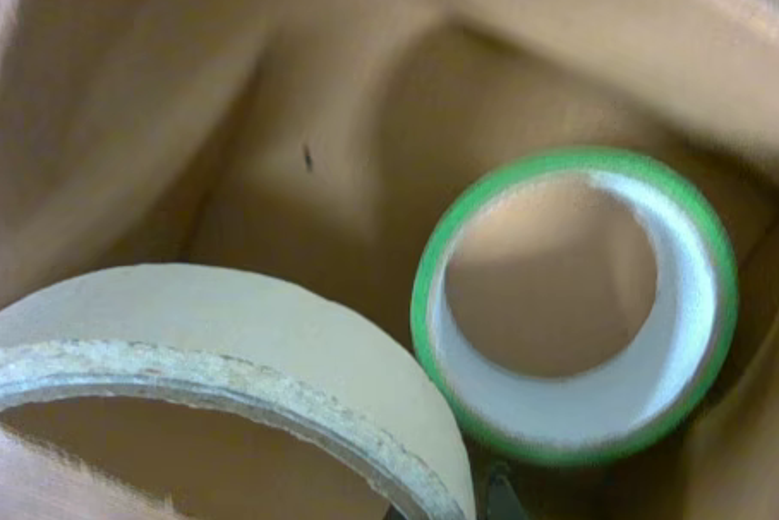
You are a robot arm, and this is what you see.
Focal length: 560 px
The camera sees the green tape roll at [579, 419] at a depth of 18.2 cm.
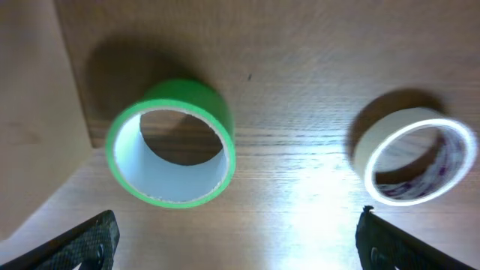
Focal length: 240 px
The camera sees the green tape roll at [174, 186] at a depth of 20.3 cm.
